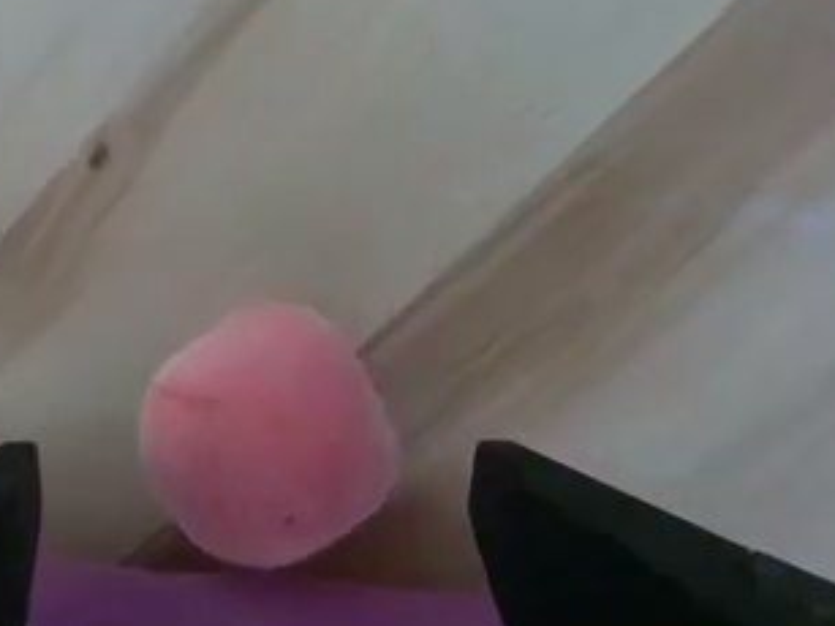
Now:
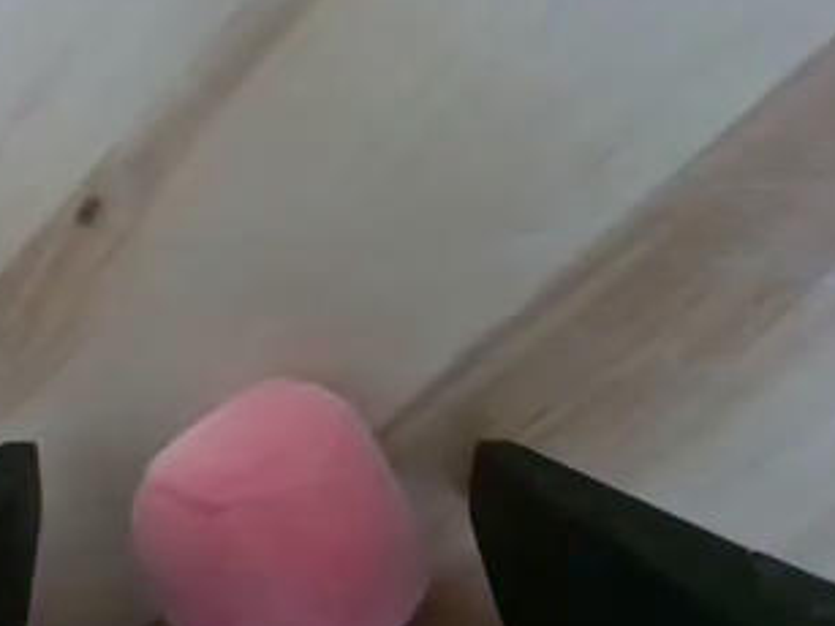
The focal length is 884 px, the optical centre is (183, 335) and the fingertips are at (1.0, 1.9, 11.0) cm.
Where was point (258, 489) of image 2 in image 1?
[252, 398]
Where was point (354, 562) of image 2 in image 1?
[334, 450]
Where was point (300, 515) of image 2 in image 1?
[290, 422]
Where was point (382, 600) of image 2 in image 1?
[358, 489]
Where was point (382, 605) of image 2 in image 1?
[358, 494]
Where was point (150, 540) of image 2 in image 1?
[155, 439]
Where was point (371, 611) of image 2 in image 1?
[349, 499]
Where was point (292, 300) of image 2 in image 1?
[277, 234]
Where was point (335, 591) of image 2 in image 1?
[319, 485]
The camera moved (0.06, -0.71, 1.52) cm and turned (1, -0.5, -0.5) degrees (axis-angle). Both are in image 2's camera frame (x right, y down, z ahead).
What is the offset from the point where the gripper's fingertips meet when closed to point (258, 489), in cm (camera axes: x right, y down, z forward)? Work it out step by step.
Same point in image 1: (252, 398)
Lens distortion: small
With the camera's turn undone = (252, 398) rotated by (-1, 0.5, 0.5) degrees = (259, 414)
Disparity in y = 414 - 489 = -75 px
Pixels from centre = 414 - 335 = 79 px
Depth = (focal length * move down - pixels from centre * move ahead) / disparity = (884 * (-0.71) - 79 * 1.52) / (-75) = (-627.64 - 120.08) / (-75) = -747.72 / (-75) = 10.0 cm
Right of the camera = (x - centre x) * depth / focal length = (258 - 183) * 10.0 / 884 = 0.8 cm
Down from the camera = (y - centre y) * depth / focal length = (489 - 335) * 10.0 / 884 = 1.7 cm
Offset = (right, down, depth) - fingertips = (0.8, 1.7, 10.0) - (1.0, 1.9, 11.0) = (-0.2, -0.2, -1.0) cm
Between the fingers? yes
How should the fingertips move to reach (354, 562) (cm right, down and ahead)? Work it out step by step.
Same point in image 1: (334, 450)
Lens distortion: small
With the camera's turn undone = (334, 450) rotated by (-1, 0.5, 0.5) degrees = (341, 467)
Disparity in y = 467 - 562 = -95 px
Pixels from centre = 467 - 335 = 132 px
Depth = (focal length * move down - pixels from centre * move ahead) / disparity = (884 * (-0.71) - 132 * 1.52) / (-95) = (-627.64 - 200.64) / (-95) = -828.28 / (-95) = 8.7 cm
Right of the camera = (x - centre x) * depth / focal length = (354 - 183) * 8.7 / 884 = 1.7 cm
Down from the camera = (y - centre y) * depth / focal length = (562 - 335) * 8.7 / 884 = 2.2 cm
Offset = (right, down, depth) - fingertips = (1.7, 2.2, 8.7) - (1.0, 1.9, 11.0) = (0.7, 0.3, -2.3) cm
Between the fingers? yes
